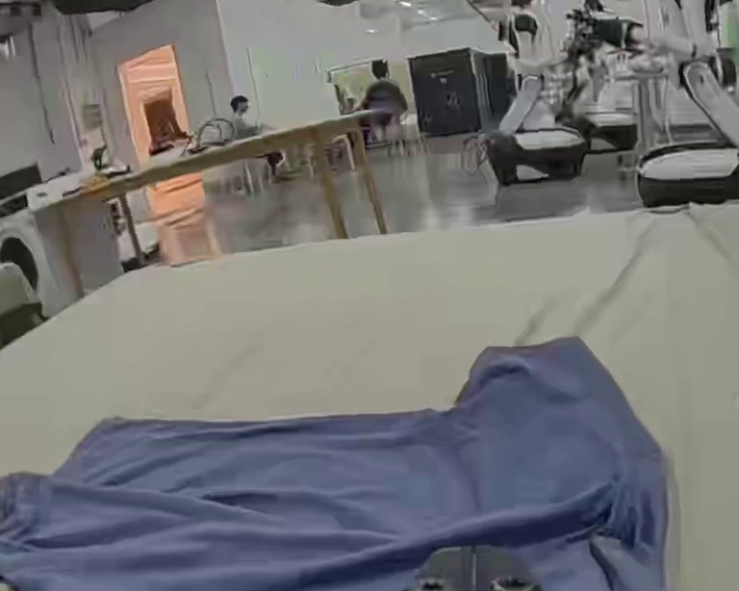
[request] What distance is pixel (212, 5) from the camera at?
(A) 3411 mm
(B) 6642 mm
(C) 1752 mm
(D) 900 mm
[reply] B
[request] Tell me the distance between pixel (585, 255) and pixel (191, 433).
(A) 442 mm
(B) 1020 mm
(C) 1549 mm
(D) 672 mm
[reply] D
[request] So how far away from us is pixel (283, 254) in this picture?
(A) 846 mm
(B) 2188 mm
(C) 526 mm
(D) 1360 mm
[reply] D
